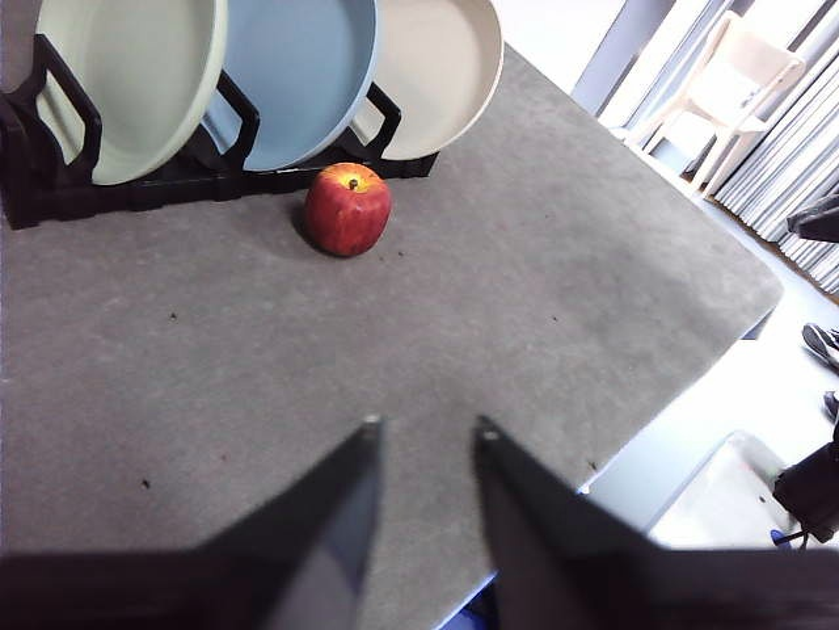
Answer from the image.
Operator: Confirm or deny: the apple at pixel column 348, row 200 is wider than 40 millimetres. Answer yes or no.
Robot: Yes
Operator: distance from camera to the apple at pixel column 348, row 200? No need to be exact.
Robot: Approx. 468 millimetres
